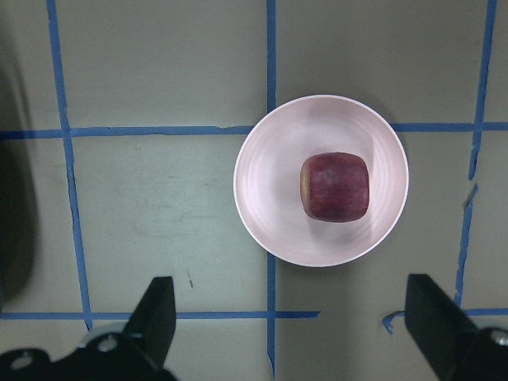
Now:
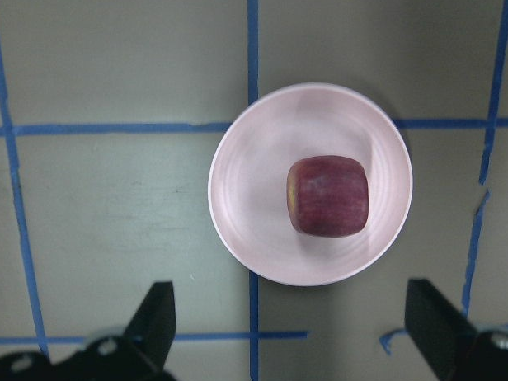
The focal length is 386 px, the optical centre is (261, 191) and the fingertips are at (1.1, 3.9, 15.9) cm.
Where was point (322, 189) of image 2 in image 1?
[330, 179]
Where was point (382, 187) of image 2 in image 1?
[382, 182]
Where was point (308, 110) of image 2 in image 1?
[318, 116]
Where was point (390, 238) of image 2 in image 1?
[390, 225]
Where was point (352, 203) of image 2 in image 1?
[355, 191]
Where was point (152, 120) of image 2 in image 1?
[185, 124]
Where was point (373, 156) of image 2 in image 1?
[375, 154]
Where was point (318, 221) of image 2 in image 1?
[327, 206]
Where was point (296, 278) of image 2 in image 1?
[309, 260]
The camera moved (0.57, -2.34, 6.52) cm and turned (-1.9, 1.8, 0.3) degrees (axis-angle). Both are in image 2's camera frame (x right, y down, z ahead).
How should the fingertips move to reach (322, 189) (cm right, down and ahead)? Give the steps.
In image 1: (330, 179)
Lens distortion: small
With the camera's turn undone = (330, 179) rotated by (1.9, -1.8, -0.3) degrees = (318, 166)
Shift in y = 166 - 189 = -23 px
Pixels from centre = 166 - 191 = -25 px
Depth = (focal length * move down - pixels from centre * move ahead) / shift = (386 * (-2.34) - (-25) * 6.52) / (-23) = (-903.24 - (-163)) / (-23) = -740.24 / (-23) = 32.2 cm
Right of the camera = (x - centre x) * depth / focal length = (322 - 261) * 32.2 / 386 = 5.1 cm
Down from the camera = (y - centre y) * depth / focal length = (189 - 191) * 32.2 / 386 = -0.2 cm
Offset = (right, down, depth) - fingertips = (5.1, -0.2, 32.2) - (1.1, 3.9, 15.9) = (4.0, -4.1, 16.3) cm
Between the fingers? no
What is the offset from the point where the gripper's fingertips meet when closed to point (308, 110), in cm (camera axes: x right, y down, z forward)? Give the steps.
In image 1: (318, 116)
Lens distortion: small
With the camera's turn undone = (318, 116) rotated by (1.9, -1.8, -0.3) degrees = (306, 103)
Shift in y = 103 - 110 = -7 px, too small to triangulate
Depth by eye ≈ 37.0 cm
Right of the camera = (x - centre x) * depth / focal length = (308 - 261) * 37.0 / 386 = 4.5 cm
Down from the camera = (y - centre y) * depth / focal length = (110 - 191) * 37.0 / 386 = -7.8 cm
Offset = (right, down, depth) - fingertips = (4.5, -7.8, 37.0) - (1.1, 3.9, 15.9) = (3.4, -11.7, 21.1) cm
Between the fingers? no
